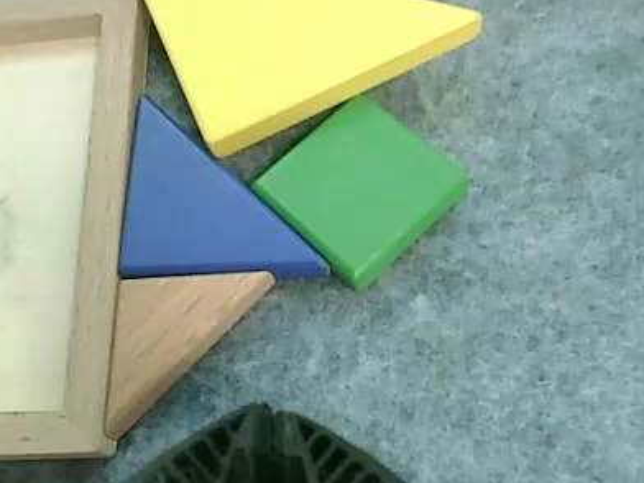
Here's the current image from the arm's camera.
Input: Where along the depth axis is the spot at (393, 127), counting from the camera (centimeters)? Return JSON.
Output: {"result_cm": 16.9}
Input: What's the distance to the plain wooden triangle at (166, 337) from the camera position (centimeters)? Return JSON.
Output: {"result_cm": 15.7}
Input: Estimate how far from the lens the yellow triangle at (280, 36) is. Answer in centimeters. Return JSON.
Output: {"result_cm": 17.5}
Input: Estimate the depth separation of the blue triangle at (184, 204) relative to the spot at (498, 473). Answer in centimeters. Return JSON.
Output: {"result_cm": 2.4}
